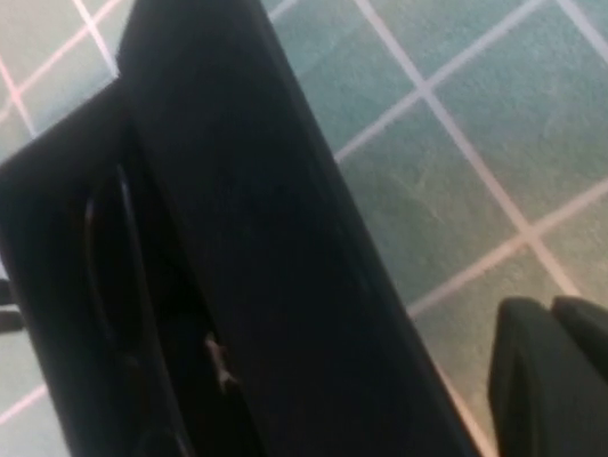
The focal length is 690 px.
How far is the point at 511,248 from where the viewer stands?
0.608 feet

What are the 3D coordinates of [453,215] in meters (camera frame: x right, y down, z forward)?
(0.041, -0.004, 0.192)

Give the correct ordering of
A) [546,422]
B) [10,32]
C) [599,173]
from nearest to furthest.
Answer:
1. [546,422]
2. [599,173]
3. [10,32]

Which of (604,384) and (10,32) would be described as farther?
(10,32)

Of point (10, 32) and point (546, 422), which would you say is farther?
point (10, 32)

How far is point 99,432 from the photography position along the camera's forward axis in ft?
0.67

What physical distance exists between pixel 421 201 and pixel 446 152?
0.60 inches

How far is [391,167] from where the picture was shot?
0.20 m

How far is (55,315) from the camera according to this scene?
0.21m

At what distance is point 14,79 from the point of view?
0.26 meters

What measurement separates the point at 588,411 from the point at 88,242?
0.17 metres

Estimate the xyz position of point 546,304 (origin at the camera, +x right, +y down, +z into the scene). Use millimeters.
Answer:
(63, 20, 182)

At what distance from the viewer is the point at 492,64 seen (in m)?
0.19

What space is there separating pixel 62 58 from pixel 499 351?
195mm

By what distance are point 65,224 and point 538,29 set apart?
14.8 cm

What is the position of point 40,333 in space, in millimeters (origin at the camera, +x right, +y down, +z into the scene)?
(-80, 32, 210)

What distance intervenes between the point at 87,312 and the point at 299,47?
4.08 inches

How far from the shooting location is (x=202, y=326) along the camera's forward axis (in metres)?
0.20

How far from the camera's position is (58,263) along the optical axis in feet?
0.70

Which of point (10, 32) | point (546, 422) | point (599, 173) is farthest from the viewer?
point (10, 32)

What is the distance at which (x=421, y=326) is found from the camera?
0.20m

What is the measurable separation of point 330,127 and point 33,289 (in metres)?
0.10
